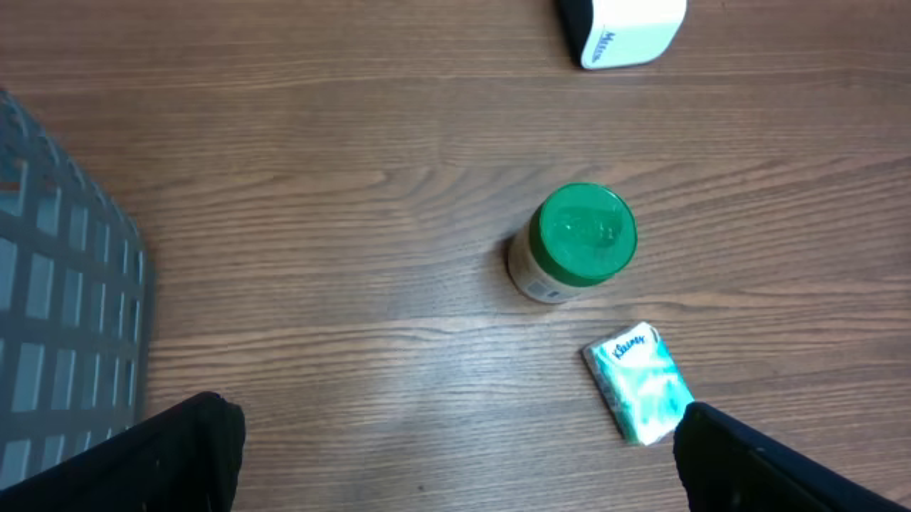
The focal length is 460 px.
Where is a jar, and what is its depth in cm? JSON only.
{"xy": [574, 243], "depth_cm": 28.7}
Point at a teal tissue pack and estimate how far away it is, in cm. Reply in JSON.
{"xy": [644, 388], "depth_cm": 32.4}
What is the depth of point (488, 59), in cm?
42.0
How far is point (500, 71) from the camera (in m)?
0.418
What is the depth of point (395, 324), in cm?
34.2
